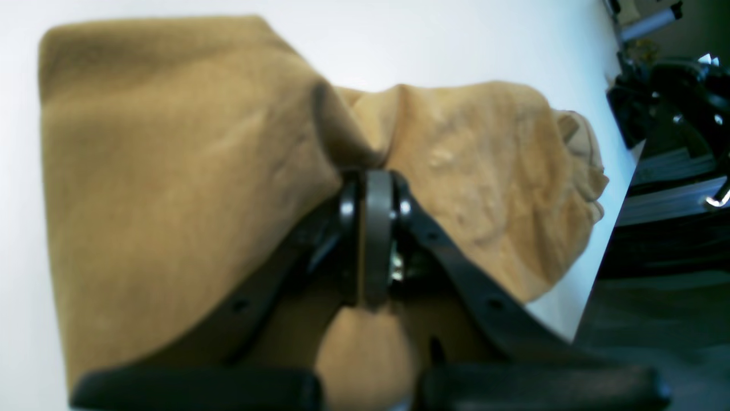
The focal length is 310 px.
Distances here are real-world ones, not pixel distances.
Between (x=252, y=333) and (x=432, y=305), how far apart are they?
46 mm

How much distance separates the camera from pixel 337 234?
9.6 cm

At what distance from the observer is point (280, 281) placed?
0.07m

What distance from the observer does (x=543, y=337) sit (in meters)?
0.06

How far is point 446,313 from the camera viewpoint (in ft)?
0.24

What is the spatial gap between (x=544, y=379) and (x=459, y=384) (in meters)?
0.01

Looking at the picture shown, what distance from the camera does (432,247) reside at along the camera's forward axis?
8.3 cm

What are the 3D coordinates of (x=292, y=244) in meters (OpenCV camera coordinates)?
(-0.021, 0.010, 0.085)

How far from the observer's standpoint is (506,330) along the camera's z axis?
5.7 cm

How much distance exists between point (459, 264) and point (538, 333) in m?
0.02

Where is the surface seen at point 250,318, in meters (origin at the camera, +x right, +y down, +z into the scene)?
(-0.023, 0.021, 0.060)

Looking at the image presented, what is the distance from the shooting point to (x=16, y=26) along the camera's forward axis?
0.09 m

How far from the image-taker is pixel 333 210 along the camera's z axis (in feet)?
0.33

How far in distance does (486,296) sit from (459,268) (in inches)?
0.41

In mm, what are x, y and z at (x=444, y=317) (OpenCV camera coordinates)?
(18, 26, 75)

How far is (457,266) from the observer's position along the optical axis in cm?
7.5
